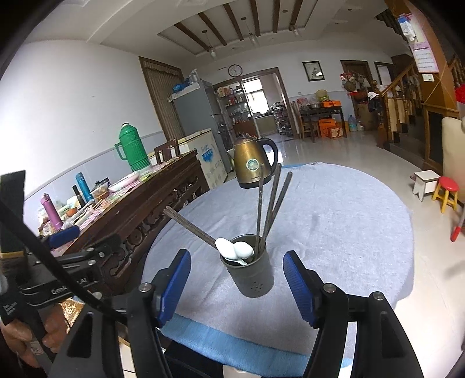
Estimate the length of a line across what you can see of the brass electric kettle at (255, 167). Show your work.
Real size ≈ 21.0 cm
Endpoints: (255, 138), (255, 187)
Apparent size = 187 − 138 = 49 px
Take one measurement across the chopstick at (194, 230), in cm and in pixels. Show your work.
Real size ≈ 10.8 cm
Endpoints: (164, 208), (215, 245)
Apparent size = √((215 − 164)² + (245 − 208)²) = 63 px
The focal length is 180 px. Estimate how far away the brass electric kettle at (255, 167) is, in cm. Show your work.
Distance = focal length × real size / apparent size = 180 × 21.0 / 49 = 77.1 cm
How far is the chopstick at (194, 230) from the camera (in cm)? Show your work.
Distance = focal length × real size / apparent size = 180 × 10.8 / 63 = 30.9 cm
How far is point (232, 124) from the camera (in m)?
4.343
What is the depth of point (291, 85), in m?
3.583
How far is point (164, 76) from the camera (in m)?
2.505
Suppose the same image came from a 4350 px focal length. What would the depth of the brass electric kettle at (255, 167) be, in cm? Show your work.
Distance = focal length × real size / apparent size = 4350 × 21.0 / 49 = 1864.3 cm
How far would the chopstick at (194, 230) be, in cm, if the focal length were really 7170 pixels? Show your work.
Distance = focal length × real size / apparent size = 7170 × 10.8 / 63 = 1229.1 cm
